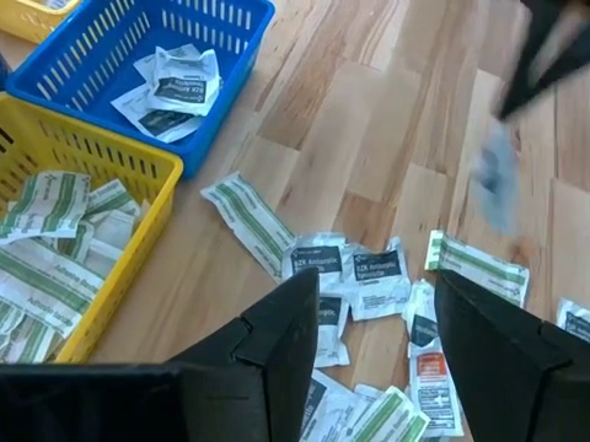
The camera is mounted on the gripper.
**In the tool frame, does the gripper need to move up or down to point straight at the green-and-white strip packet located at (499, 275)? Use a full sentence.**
In the tool frame, the vertical direction toward the green-and-white strip packet located at (499, 275) is down.

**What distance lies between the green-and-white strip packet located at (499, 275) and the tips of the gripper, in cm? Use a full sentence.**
From the fingertips, the distance to the green-and-white strip packet located at (499, 275) comes to 23.2 cm.

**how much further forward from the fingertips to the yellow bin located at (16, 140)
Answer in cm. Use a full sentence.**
Along the tool axis, the yellow bin located at (16, 140) sits beyond the tool tip by 14.5 cm.

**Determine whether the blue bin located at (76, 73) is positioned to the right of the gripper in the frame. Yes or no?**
No

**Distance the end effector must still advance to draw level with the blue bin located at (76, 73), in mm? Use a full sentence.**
The forward offset of the blue bin located at (76, 73) from the gripper's fingertips along the gripper's axis is 190 mm.

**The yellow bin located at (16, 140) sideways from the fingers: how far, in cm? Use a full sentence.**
The arm's lateral step to align the jaws with the yellow bin located at (16, 140) is 21.1 cm to the left.

